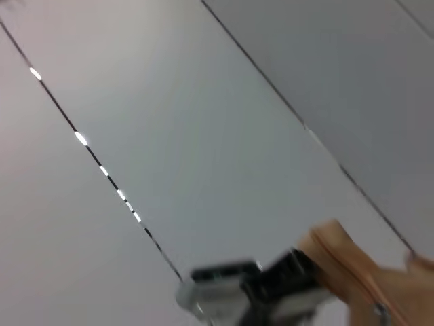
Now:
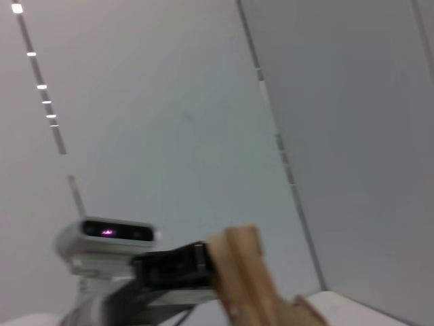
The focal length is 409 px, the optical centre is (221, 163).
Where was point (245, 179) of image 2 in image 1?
[321, 201]
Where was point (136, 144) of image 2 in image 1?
[213, 204]
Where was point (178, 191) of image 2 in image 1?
[264, 233]
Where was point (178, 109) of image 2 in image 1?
[237, 160]
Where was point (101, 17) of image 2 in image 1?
[149, 110]
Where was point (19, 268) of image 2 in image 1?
out of view
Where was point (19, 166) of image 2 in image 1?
[124, 257]
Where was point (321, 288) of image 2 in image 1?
out of view
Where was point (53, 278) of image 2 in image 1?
out of view
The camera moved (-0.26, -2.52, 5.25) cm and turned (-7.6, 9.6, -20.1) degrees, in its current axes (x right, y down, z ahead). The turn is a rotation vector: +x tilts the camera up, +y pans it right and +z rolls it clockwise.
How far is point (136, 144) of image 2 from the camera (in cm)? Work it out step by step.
Same point in image 1: (213, 204)
Lens distortion: small
Without the rotation = (213, 204) rotated by (7.6, -9.6, 20.1) degrees = (141, 133)
Parallax in y = 133 - 144 = -11 px
Pixels from centre = 133 - 163 = -30 px
Depth = (focal length × move down - pixels from centre × move ahead) / parallax = (409 × (-2.52) - (-30) × 5.25) / (-11) = (-1030.68 - (-157.5)) / (-11) = -873.18 / (-11) = 79.4 cm
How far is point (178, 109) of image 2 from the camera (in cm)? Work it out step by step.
Same point in image 1: (237, 160)
Lens distortion: small
Without the rotation = (237, 160) rotated by (7.6, -9.6, 20.1) degrees = (179, 100)
Parallax in y = 100 - 109 = -9 px, too small to triangulate
Depth by eye ≈ 80.4 cm
